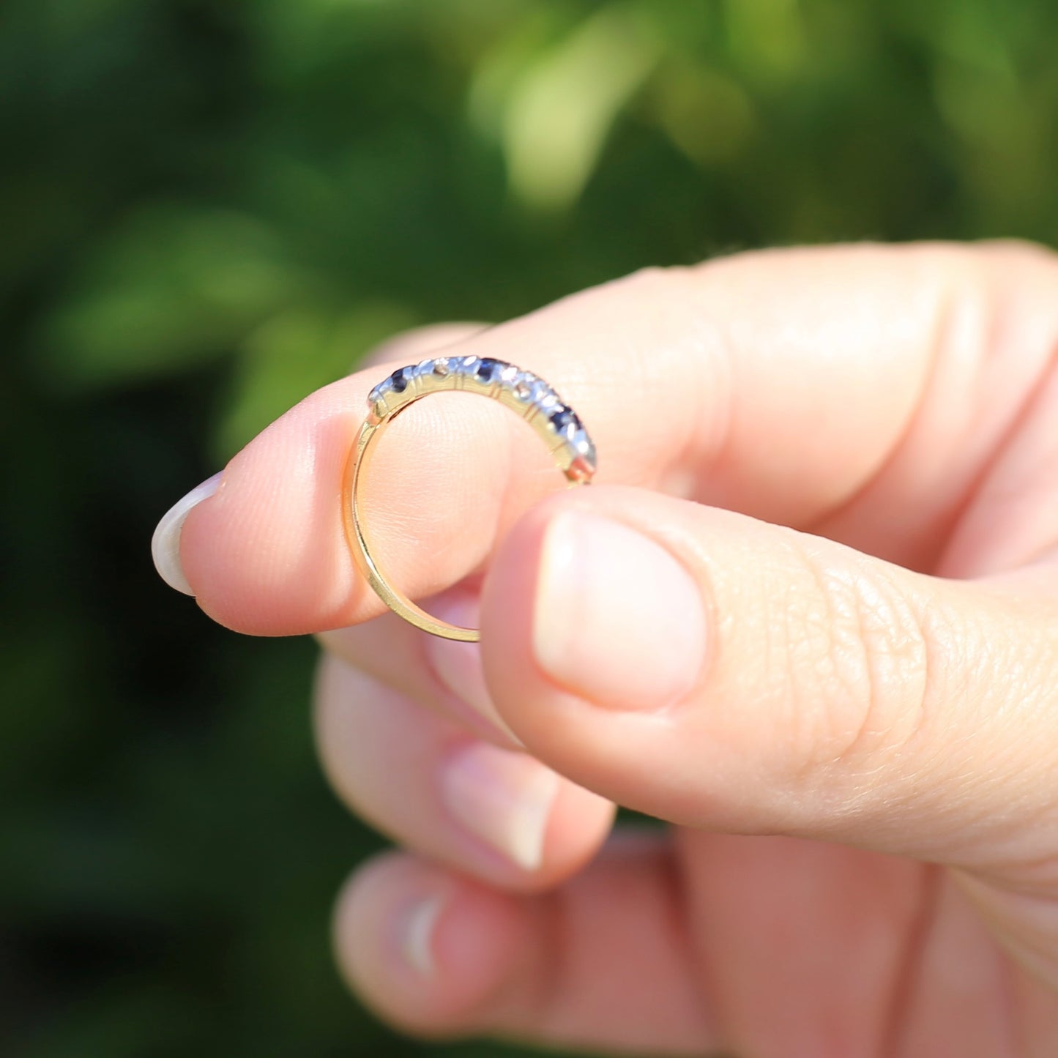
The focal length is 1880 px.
[INFO] distance camera to the gold ring at x=473, y=382: 139 millimetres
[INFO] width (the gold ring at x=473, y=382): 19 millimetres
